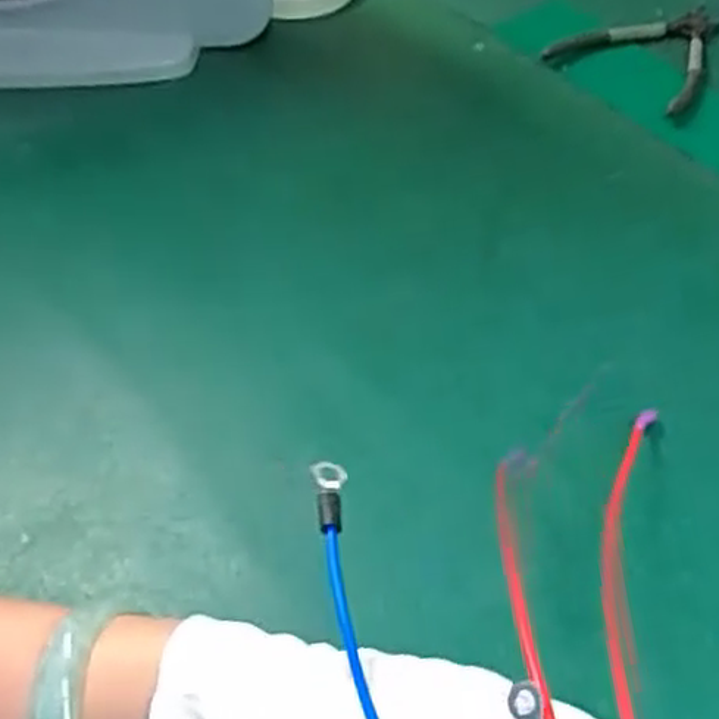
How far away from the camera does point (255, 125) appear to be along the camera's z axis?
2.087 feet

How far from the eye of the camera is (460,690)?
0.960 feet

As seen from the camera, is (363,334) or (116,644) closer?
(116,644)

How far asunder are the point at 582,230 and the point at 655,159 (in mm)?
91

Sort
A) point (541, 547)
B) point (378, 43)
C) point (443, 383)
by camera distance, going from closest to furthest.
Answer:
point (541, 547), point (443, 383), point (378, 43)

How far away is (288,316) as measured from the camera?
1.721ft

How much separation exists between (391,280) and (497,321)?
0.213ft

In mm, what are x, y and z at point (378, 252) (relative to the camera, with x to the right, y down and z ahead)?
(11, -61, 551)

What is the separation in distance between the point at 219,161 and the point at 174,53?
0.118m

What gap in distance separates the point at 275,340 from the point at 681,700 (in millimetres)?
266

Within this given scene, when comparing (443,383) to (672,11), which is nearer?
(443,383)

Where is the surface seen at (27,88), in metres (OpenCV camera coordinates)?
(-0.217, -0.178, 0.663)

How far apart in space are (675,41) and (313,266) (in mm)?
342

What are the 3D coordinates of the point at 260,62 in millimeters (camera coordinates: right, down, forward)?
(-69, -209, 696)

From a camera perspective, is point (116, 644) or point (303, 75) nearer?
point (116, 644)

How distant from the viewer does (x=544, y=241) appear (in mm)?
547

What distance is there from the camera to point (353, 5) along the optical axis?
73.5 centimetres

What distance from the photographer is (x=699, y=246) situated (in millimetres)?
545

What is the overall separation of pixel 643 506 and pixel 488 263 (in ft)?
0.571

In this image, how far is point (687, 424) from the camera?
0.458 metres

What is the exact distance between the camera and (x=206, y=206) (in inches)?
22.86

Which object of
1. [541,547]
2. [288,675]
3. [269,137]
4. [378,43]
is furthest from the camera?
[378,43]

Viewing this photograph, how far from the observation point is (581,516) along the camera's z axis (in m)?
0.426
